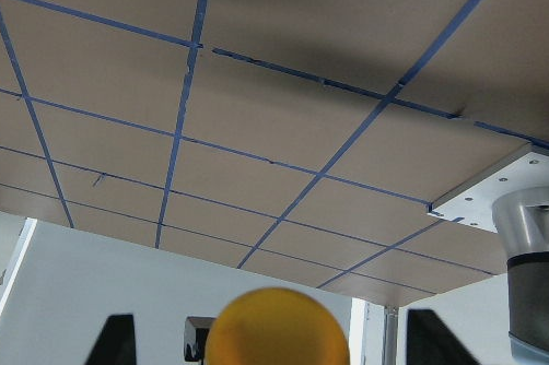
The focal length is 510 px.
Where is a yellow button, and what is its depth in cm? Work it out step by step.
Position in the image: (278, 354)
Endpoints: (206, 348), (347, 348)
Size in pixels = 347 - 206 = 141 px
Actual size: about 3.6 cm
Depth = focal length * actual size / size in pixels = 510 * 3.6 / 141 = 13.0 cm
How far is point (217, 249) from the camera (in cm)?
132.0
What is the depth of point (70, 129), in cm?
85.7
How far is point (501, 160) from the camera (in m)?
0.678
